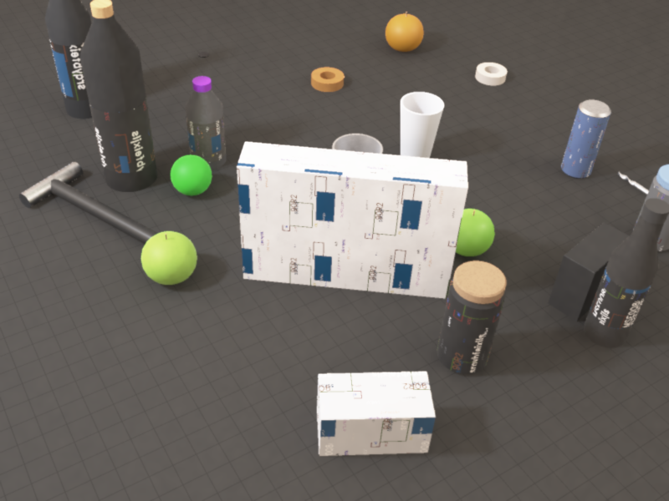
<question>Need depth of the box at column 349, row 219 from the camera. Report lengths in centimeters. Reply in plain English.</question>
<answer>Its depth is about 103cm.</answer>
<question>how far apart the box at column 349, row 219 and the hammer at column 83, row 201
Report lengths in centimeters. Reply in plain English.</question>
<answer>The distance is about 46cm.</answer>
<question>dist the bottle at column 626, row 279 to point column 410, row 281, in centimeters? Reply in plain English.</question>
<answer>I'd say 29cm.</answer>
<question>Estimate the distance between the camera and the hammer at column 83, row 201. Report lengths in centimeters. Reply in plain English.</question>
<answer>121cm from the camera.</answer>
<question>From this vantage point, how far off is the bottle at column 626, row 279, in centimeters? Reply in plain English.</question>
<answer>It's about 97cm away.</answer>
